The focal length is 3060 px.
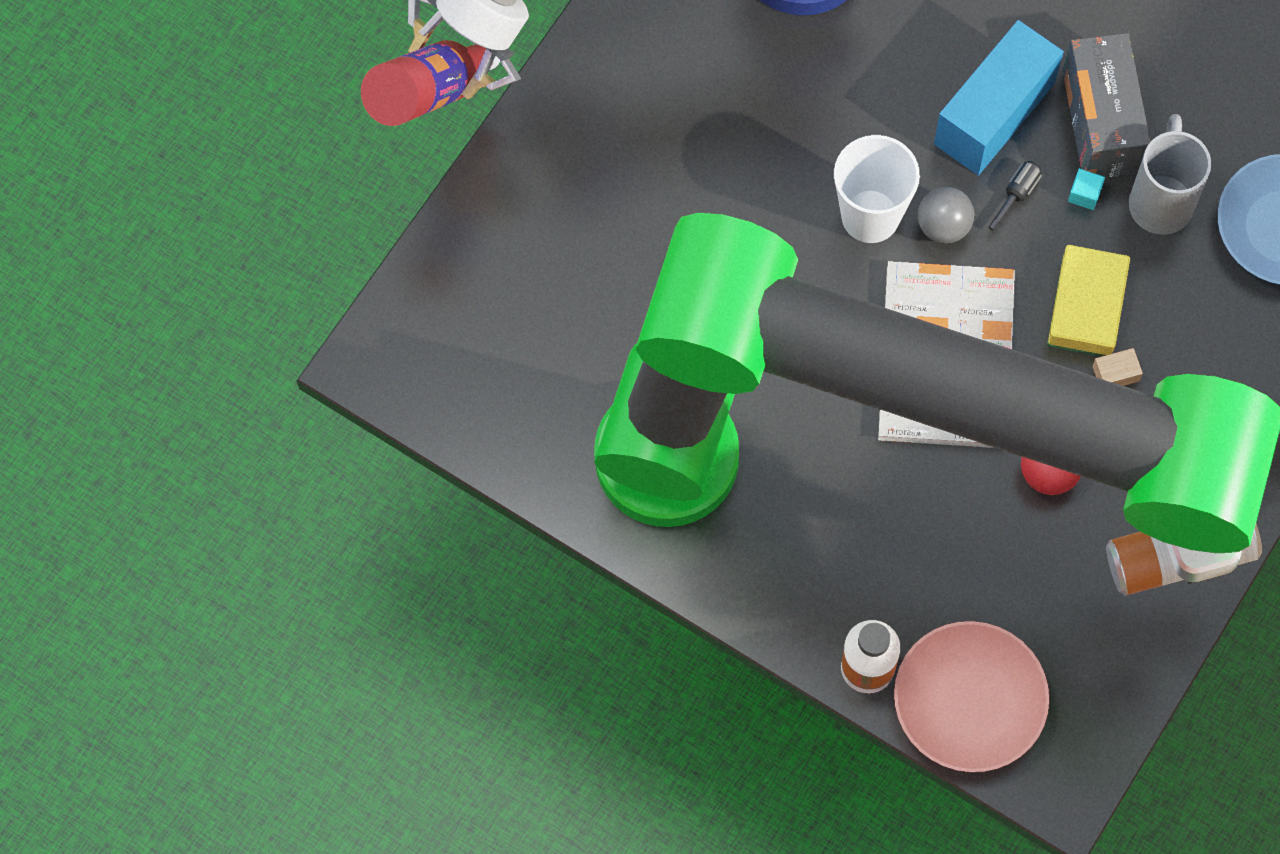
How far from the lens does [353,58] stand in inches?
158.32

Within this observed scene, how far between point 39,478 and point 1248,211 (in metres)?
1.580

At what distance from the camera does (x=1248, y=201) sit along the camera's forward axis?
3.107 metres

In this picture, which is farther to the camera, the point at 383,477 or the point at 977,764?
the point at 383,477

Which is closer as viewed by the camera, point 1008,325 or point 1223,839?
point 1008,325

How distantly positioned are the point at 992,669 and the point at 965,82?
0.625m

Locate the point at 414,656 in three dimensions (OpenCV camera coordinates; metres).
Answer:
(-0.277, 0.282, 3.757)

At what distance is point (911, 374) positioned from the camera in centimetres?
254.9

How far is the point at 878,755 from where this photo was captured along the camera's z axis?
3709 mm

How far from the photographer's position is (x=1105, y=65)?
3.086 metres

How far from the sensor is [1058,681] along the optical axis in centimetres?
295.4

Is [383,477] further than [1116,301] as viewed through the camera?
Yes

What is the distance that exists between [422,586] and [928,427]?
3.157ft

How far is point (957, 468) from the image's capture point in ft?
9.926

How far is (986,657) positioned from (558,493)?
44.9 centimetres

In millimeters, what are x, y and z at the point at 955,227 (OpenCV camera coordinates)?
(315, -199, 3059)

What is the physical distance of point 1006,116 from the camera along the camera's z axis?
3.067 meters
